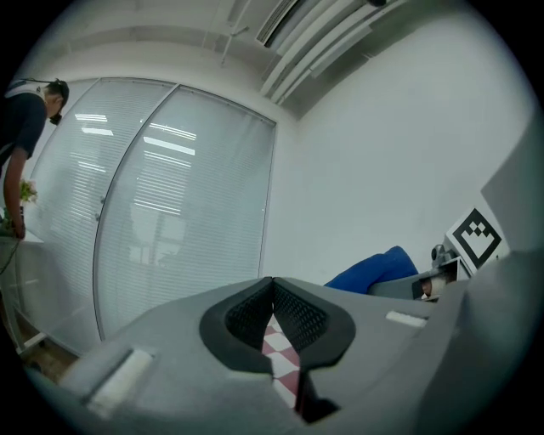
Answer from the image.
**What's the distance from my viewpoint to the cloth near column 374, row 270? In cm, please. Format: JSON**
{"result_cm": 12.8}

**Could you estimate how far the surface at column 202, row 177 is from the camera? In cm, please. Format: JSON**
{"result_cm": 75.1}

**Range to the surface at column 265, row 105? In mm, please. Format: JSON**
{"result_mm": 1137}

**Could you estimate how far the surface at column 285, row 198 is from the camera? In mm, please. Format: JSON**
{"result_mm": 1039}

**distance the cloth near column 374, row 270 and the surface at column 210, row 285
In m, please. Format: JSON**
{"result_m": 0.797}

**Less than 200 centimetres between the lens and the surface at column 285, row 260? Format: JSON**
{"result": true}

